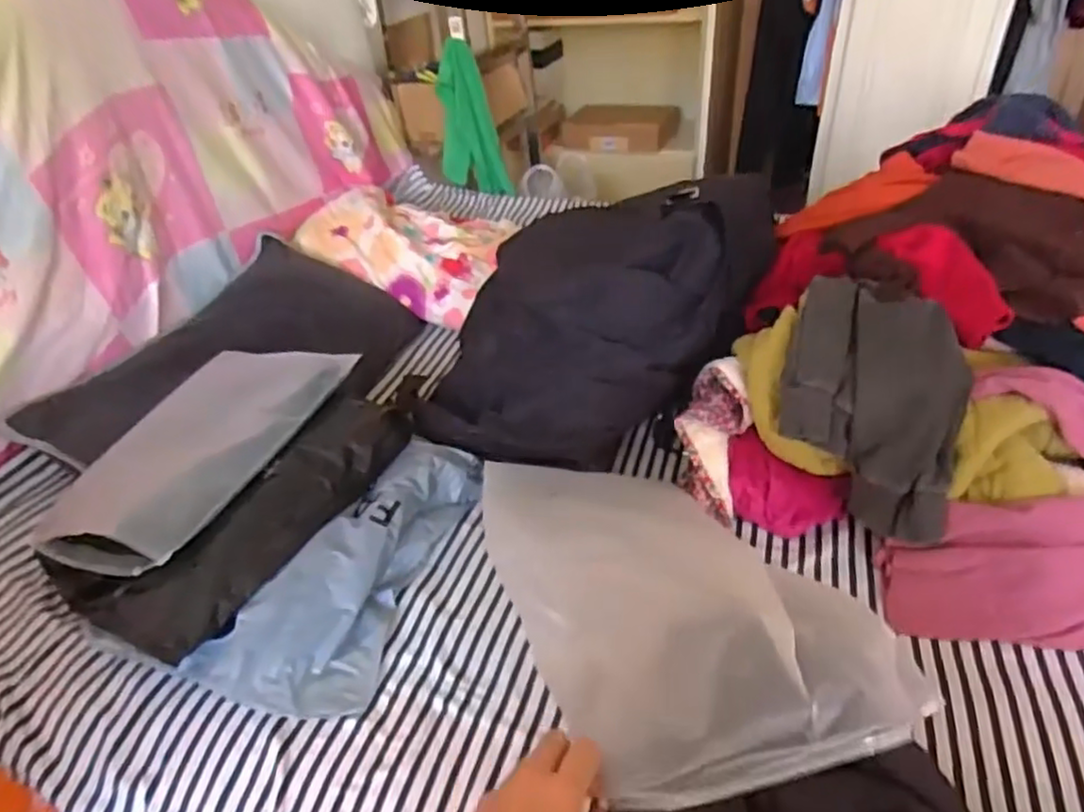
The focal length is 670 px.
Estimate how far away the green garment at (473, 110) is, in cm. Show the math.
Edges: (448, 37), (494, 194)
Actual size ≈ 41.2 cm
Size in pixels = √((494 - 448)² + (194 - 37)²) = 164 px
Distance from the camera = focal length · actual size / size in pixels = 670 · 41.2 / 164 = 168.3 cm
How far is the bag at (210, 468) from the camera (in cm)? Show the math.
Edges: (69, 567), (311, 353)
Actual size ≈ 42.9 cm
Size in pixels = √((311 - 69)² + (567 - 353)²) = 323 px
Distance from the camera = focal length · actual size / size in pixels = 670 · 42.9 / 323 = 89.0 cm
